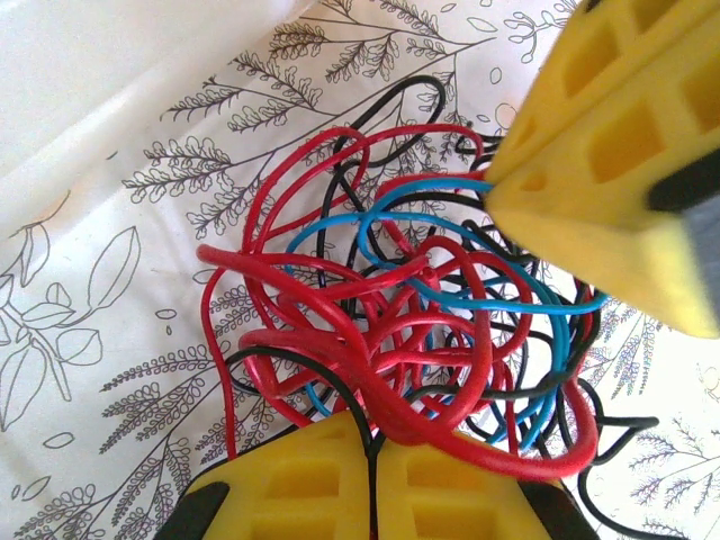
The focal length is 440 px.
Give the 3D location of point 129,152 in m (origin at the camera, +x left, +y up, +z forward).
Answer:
(0.056, 0.028, 0.104)

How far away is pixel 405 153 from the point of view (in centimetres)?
13.0

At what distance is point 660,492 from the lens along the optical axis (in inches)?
6.19

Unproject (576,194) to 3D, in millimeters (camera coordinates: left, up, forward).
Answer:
(-30, 11, 62)

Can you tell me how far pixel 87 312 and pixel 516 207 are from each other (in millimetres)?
94

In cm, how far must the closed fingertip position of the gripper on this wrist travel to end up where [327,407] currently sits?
2.3

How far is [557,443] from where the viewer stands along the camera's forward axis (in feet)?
0.47

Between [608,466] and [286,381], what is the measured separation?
0.396ft

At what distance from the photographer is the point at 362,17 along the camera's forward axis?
0.423 feet

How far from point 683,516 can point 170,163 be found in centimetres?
20.9

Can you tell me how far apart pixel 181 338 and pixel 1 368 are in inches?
1.42

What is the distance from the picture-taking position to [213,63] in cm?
8.5

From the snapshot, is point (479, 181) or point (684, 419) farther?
point (684, 419)

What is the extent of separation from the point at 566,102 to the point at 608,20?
0.54 inches

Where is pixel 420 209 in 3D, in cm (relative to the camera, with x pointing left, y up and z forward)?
(-1.7, 1.8, 13.1)

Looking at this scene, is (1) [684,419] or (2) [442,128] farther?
(1) [684,419]

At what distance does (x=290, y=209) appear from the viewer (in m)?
0.12

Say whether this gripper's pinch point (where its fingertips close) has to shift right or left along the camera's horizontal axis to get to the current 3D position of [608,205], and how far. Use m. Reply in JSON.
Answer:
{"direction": "right", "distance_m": 0.030}

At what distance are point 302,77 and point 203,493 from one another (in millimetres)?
104

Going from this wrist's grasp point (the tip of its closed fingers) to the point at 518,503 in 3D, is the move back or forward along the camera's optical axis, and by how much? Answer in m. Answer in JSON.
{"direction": "back", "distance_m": 0.036}

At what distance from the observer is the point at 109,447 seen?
0.324ft

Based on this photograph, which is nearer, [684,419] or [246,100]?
[246,100]

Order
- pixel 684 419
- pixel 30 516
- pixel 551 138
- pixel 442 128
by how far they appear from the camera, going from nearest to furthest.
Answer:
1. pixel 551 138
2. pixel 30 516
3. pixel 442 128
4. pixel 684 419

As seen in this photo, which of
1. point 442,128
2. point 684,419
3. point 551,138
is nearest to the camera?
point 551,138

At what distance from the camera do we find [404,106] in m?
0.13

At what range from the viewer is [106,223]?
0.333 ft

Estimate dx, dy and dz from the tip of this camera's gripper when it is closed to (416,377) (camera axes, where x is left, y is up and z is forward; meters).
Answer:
(-0.012, 0.007, 0.018)
